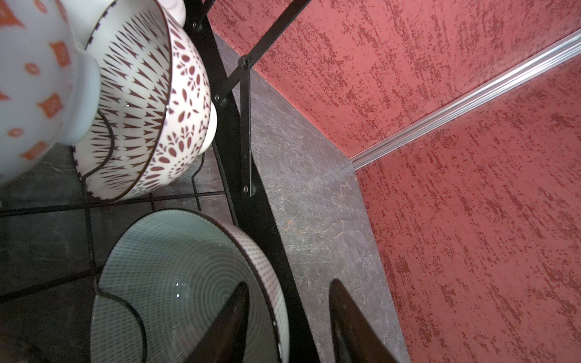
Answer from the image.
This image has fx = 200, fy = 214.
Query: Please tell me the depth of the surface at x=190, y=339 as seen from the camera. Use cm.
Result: 12.4cm
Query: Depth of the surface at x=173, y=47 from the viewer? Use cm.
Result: 9.5cm
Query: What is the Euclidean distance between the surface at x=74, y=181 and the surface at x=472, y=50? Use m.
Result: 0.707m
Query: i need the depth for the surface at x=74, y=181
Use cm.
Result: 14.0cm
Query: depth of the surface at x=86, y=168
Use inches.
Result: 5.4in
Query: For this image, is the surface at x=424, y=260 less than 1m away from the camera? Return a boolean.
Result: true
